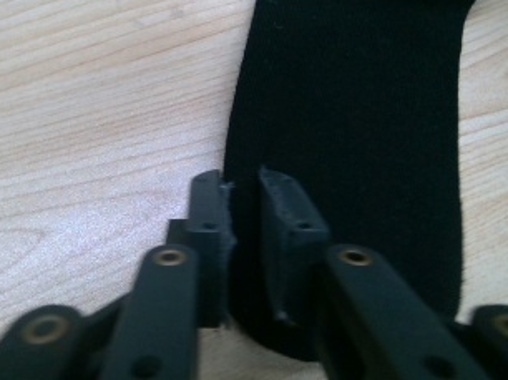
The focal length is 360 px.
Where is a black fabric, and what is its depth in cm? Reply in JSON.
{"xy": [342, 120], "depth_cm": 11.3}
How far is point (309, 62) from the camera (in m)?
0.123
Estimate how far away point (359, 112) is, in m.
0.115
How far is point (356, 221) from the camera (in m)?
0.098
